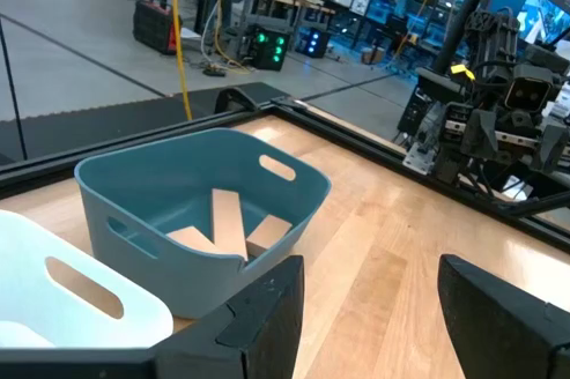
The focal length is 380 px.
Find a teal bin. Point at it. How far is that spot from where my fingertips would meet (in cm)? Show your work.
Where the fingertips would meet: pixel (368, 277), depth ≈ 11.0 cm
Teal bin: pixel (149, 183), depth ≈ 34.3 cm
Forward = object depth − fingertip depth = 34.3 − 11.0 = 23.3 cm
Right of the fingertips ≈ -18.0 cm
Down from the fingertips ≈ -4.6 cm
Straight-line distance = √(forward² + right² + down²) = √(23.3² + (-18.0)² + (-4.6)²) = 29.8 cm
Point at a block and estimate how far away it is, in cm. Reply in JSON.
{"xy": [273, 229], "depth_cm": 40.1}
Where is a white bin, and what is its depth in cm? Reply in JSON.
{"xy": [28, 313], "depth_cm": 23.0}
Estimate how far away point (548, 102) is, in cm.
51.6
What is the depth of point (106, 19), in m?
4.123
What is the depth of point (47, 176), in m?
0.358
